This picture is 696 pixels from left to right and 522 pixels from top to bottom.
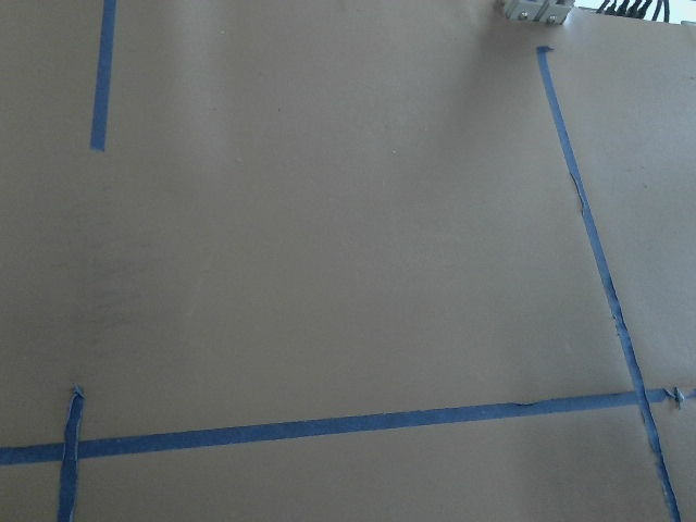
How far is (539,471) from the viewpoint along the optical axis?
35.3 cm

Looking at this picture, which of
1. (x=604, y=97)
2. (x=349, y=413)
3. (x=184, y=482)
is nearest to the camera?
(x=184, y=482)

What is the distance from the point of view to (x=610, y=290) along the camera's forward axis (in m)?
0.42

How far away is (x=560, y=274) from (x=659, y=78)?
0.919 ft

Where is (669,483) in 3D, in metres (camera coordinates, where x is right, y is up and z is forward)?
(0.236, -0.162, 0.370)

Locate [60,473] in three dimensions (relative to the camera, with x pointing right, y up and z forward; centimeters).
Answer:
(-16.7, -12.2, 29.2)

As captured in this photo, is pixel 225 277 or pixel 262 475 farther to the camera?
pixel 225 277

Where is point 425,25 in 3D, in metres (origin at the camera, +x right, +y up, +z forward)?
(0.074, 0.228, 0.484)

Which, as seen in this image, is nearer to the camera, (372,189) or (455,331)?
(455,331)

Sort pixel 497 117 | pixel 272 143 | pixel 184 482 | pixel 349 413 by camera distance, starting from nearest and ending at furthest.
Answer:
1. pixel 184 482
2. pixel 349 413
3. pixel 272 143
4. pixel 497 117

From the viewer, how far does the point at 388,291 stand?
0.38m

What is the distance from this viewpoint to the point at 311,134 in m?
0.41

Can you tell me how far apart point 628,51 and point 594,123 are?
119mm

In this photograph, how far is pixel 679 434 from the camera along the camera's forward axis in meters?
0.39

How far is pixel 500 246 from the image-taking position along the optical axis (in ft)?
1.36

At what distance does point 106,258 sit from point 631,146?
472mm

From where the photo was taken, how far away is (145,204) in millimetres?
362

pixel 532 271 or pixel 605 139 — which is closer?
pixel 532 271

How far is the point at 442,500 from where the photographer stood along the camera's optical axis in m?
0.33

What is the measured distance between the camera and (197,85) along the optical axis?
16.01 inches

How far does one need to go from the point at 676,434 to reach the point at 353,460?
0.26m

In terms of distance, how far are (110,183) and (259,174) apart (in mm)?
106

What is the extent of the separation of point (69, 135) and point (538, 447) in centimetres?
40.6
